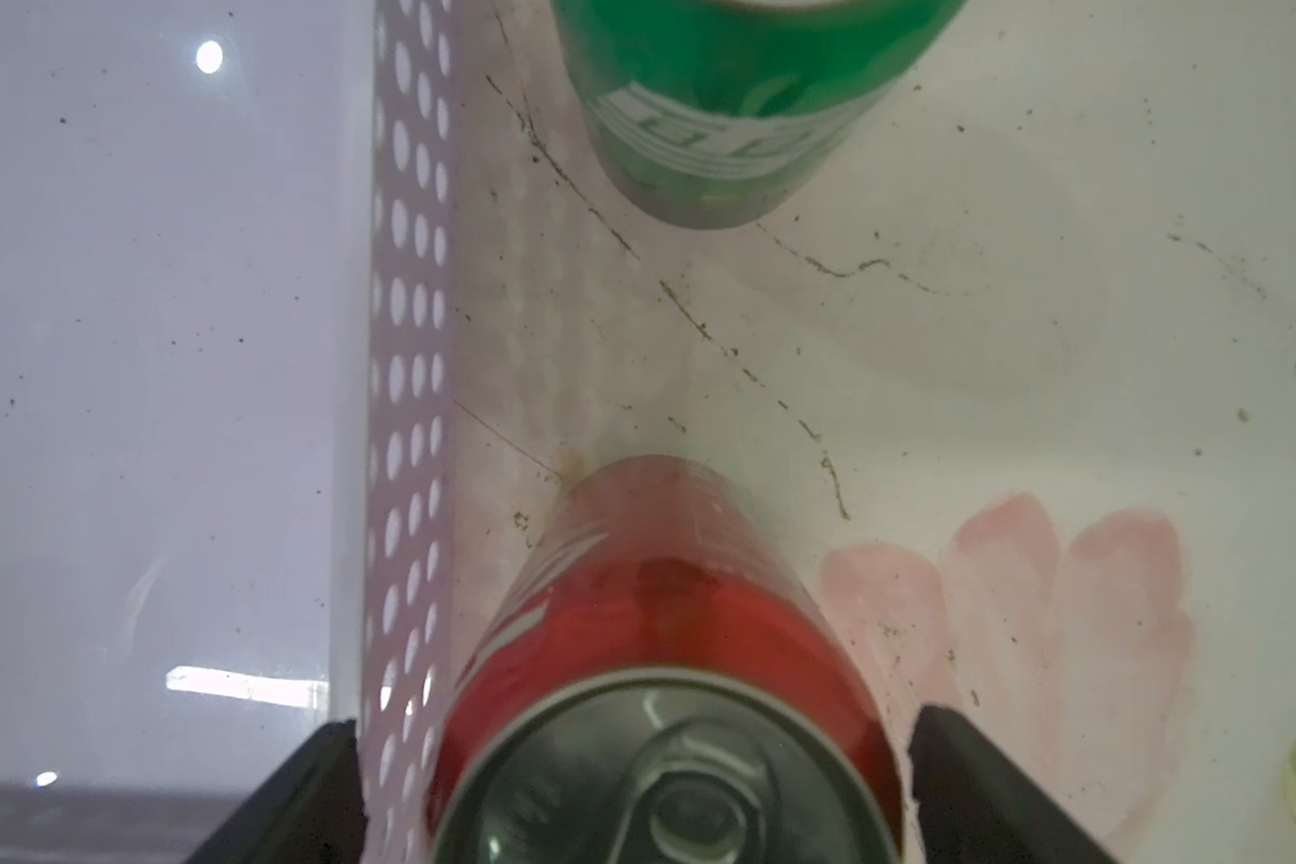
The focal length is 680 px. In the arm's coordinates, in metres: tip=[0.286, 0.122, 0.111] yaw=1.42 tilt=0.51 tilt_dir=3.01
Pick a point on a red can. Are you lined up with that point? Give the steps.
Red can: pixel (669, 612)
Spot straight below the gripper: (636, 753)
Error right in the picture ≈ 0.005 m
Error up in the picture ≈ 0.021 m
Picture right, in the arm's axes = (cos(yaw), sin(yaw)) = (cos(1.42), sin(1.42)) = (0.150, 0.989)
Picture up, in the arm's axes = (-sin(yaw), cos(yaw)) = (-0.989, 0.150)
Move = error right · picture right + error up · picture up = 0.005 · (0.150, 0.989) + 0.021 · (-0.989, 0.150) = (-0.020, 0.008) m
Target = tip + move = (0.286, 0.122) + (-0.020, 0.008) = (0.266, 0.130) m
Length of the move = √((-0.020)² + 0.008²) = 0.022 m
Lined up (within 0.02 m)? 0.022 ≥ 0.02, so no
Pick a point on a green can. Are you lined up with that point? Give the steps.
Green can: pixel (744, 35)
Spot straight below the gripper: (636, 753)
Error right in the picture ≈ 0.013 m
Error up in the picture ≈ 0.087 m
Picture right, in the arm's axes = (cos(yaw), sin(yaw)) = (cos(1.42), sin(1.42)) = (0.150, 0.989)
Picture up, in the arm's axes = (-sin(yaw), cos(yaw)) = (-0.989, 0.150)
Move = error right · picture right + error up · picture up = 0.013 · (0.150, 0.989) + 0.087 · (-0.989, 0.150) = (-0.084, 0.026) m
Target = tip + move = (0.286, 0.122) + (-0.084, 0.026) = (0.202, 0.148) m
Length of the move = √((-0.084)² + 0.026²) = 0.088 m
Lined up (within 0.02 m)? 0.088 ≥ 0.02, so no
